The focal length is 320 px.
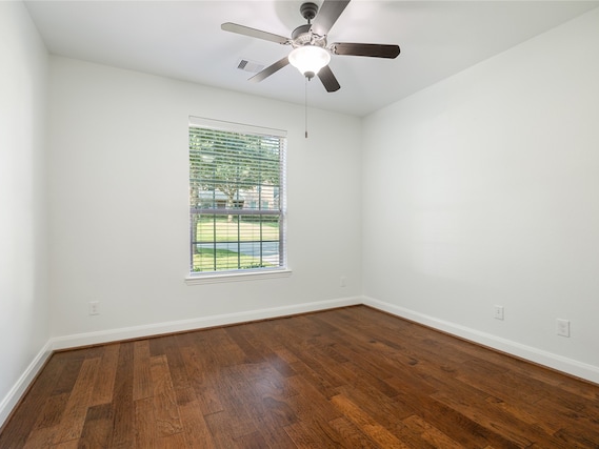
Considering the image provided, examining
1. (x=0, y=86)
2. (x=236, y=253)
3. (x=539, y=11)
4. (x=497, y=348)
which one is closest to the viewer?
(x=0, y=86)

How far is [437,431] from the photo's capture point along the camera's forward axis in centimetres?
170

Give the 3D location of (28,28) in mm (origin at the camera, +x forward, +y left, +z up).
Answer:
(2267, 1898, 1375)

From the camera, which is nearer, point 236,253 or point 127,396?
point 127,396

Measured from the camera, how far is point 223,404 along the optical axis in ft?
6.52

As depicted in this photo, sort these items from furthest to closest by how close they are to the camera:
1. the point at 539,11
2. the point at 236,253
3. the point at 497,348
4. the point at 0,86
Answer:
the point at 236,253 → the point at 497,348 → the point at 539,11 → the point at 0,86

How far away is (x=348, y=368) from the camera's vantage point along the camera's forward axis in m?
2.46

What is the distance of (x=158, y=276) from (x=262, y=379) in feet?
5.18

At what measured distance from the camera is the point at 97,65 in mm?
2964

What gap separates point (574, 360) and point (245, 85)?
3754 mm

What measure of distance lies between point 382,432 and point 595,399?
4.83 feet

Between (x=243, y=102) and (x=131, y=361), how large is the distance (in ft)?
9.16

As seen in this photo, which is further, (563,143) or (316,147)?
(316,147)

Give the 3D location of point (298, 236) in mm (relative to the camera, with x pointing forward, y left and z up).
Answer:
(3954, 10, -145)

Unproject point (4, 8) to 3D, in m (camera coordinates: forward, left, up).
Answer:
(1.86, 1.69, 1.24)

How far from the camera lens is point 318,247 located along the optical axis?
4098 millimetres

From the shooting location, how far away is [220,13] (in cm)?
223

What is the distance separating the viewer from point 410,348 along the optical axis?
285 centimetres

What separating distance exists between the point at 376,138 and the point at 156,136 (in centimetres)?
265

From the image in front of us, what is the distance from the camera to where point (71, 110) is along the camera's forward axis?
288cm

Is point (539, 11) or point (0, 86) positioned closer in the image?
point (0, 86)

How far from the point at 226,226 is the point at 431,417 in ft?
8.63

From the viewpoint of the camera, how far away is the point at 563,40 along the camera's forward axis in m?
2.33
